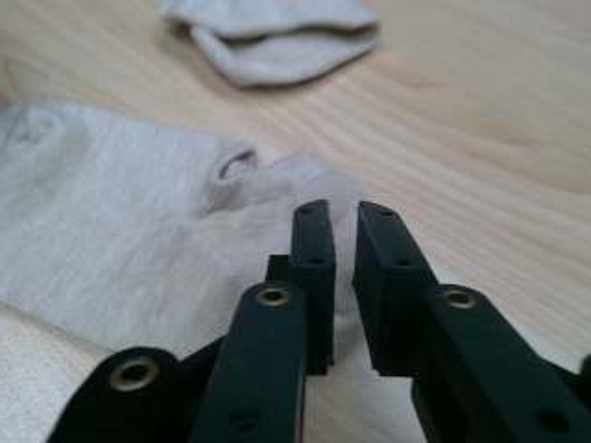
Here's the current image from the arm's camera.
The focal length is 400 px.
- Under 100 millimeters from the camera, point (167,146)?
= Nope
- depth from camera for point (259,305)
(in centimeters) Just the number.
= 6.8
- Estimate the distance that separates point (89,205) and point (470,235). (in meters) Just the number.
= 0.133
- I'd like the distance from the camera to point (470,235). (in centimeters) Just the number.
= 14.5
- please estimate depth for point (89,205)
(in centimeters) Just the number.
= 13.3
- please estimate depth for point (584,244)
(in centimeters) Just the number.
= 14.6
